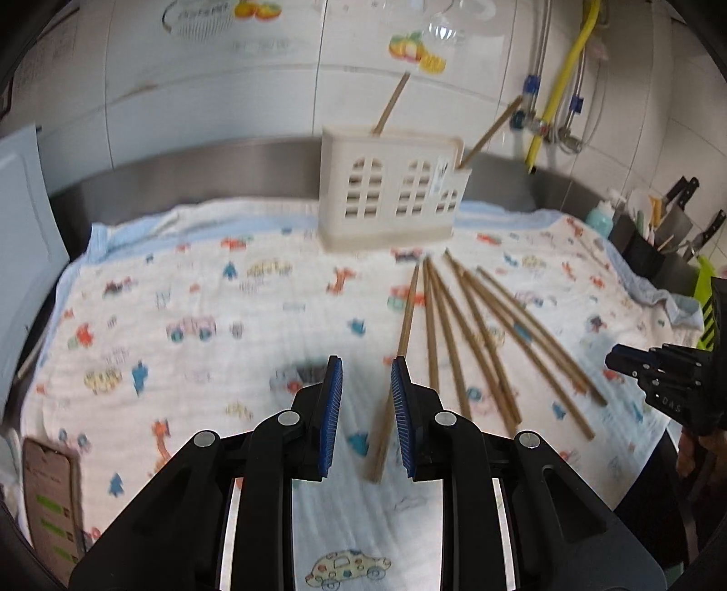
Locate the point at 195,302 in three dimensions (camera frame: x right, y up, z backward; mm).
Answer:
(-171, -8, -243)

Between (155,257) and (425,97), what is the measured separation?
459mm

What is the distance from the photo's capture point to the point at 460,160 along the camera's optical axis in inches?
12.04

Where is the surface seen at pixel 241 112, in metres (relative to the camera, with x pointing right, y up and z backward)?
(-0.174, 0.252, -0.301)

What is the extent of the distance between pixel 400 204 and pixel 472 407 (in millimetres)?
229

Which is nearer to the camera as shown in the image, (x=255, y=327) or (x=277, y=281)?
(x=255, y=327)

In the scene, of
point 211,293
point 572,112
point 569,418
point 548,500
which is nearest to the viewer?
point 548,500

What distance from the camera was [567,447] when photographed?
169mm

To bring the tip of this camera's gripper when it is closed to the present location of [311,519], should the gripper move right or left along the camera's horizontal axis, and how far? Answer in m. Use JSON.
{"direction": "left", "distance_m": 0.033}

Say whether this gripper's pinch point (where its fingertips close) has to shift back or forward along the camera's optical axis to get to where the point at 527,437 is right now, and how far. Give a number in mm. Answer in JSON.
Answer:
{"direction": "back", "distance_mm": 67}

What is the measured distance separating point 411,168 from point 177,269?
291mm

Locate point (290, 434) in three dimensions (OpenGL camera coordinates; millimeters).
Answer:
(-22, -40, -71)

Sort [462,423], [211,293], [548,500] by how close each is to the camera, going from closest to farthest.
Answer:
[548,500] → [462,423] → [211,293]

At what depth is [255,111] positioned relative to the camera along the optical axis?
0.307 meters

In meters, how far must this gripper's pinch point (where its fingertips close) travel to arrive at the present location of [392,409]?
0.084

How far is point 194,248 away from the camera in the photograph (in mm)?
307

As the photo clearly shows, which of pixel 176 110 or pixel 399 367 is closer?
pixel 399 367

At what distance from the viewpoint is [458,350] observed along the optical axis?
24.3cm

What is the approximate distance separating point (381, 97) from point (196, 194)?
1.013 feet

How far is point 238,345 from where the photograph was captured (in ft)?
0.712

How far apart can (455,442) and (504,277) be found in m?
0.323

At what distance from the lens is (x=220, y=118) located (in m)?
0.295

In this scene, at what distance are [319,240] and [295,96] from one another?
0.703ft

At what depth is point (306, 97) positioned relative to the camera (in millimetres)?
317

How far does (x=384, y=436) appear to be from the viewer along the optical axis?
179mm

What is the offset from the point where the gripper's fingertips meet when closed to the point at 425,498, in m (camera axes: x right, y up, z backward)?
(0.039, -0.100, -0.015)
